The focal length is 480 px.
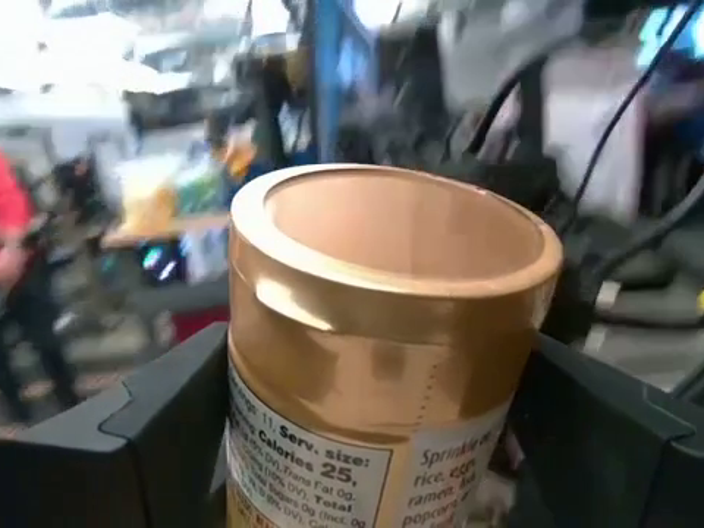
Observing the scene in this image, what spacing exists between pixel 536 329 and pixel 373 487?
0.121 ft

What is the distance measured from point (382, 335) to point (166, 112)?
12.857 ft

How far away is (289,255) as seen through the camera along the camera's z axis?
6.7 cm

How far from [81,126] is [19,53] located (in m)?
0.790

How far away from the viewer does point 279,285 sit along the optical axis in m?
0.067

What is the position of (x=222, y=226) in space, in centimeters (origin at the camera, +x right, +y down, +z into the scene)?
(-51.0, -14.6, 183.4)

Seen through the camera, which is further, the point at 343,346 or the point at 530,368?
the point at 530,368

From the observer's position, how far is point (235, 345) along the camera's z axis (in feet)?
0.267

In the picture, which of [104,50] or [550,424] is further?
[104,50]

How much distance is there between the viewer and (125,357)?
3.073m

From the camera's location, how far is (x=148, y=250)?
216.3 centimetres

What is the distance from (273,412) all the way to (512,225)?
0.057 metres

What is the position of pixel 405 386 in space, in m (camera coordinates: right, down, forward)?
(0.008, 0.018, 0.069)

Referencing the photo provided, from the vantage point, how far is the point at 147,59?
11.824ft

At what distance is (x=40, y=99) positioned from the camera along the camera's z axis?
3.755 m

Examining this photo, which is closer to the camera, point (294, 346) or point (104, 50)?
point (294, 346)

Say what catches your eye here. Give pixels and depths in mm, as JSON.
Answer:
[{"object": "tan round can", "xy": [387, 345], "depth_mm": 66}]

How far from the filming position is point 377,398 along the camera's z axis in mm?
69
